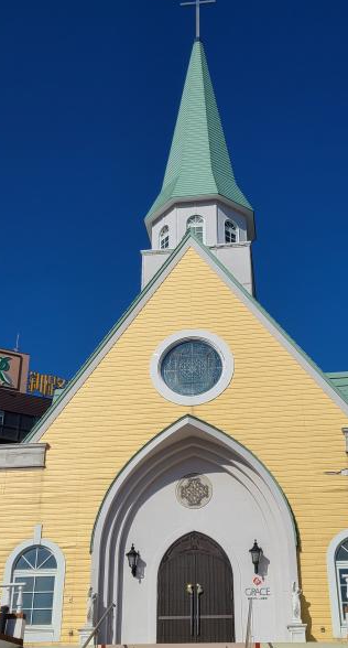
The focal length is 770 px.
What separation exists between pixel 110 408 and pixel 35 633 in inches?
217

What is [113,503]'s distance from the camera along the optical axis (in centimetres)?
1825

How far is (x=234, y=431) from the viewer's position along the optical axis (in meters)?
18.4

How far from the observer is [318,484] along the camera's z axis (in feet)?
57.4

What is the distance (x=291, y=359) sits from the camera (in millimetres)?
19047

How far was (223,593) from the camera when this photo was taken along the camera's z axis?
17.6 meters

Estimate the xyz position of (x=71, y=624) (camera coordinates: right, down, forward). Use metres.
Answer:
(-2.29, 6.67, 16.99)

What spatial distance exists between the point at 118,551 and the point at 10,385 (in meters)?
32.8

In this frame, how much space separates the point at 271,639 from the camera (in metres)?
16.6

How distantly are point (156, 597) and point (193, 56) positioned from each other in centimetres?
2304

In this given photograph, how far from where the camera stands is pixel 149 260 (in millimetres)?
25084

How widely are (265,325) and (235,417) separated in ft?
8.51

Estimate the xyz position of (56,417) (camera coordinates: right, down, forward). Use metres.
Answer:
(-2.97, 2.36, 19.55)

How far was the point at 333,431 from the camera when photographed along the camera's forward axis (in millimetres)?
17990

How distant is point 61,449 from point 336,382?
751cm

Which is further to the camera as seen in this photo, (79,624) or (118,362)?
(118,362)

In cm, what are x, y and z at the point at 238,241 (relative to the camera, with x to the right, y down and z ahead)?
(214, -272, 2580)

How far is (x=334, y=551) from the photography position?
16749 mm

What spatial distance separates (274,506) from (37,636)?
6.03 m
